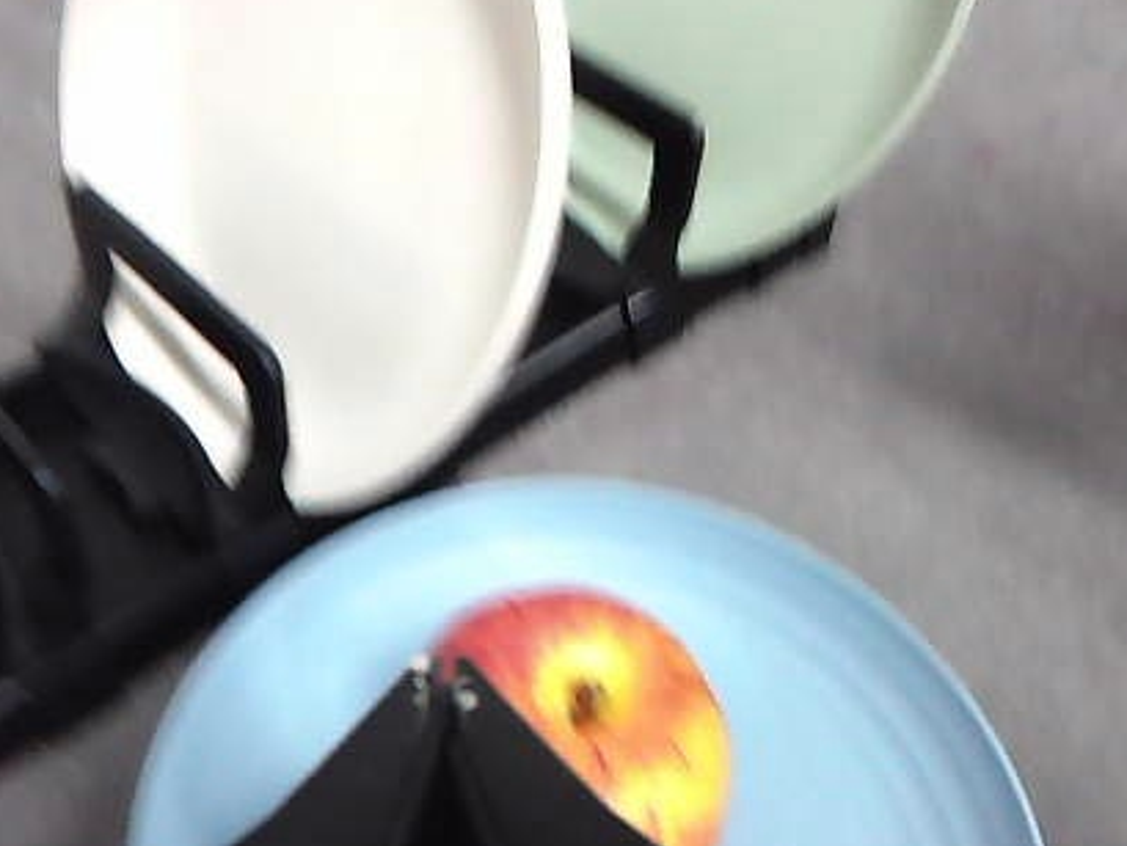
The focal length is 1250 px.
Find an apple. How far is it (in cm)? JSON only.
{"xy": [615, 726], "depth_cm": 25.4}
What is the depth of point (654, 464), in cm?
38.9
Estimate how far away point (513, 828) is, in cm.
9.4
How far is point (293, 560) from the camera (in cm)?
35.3
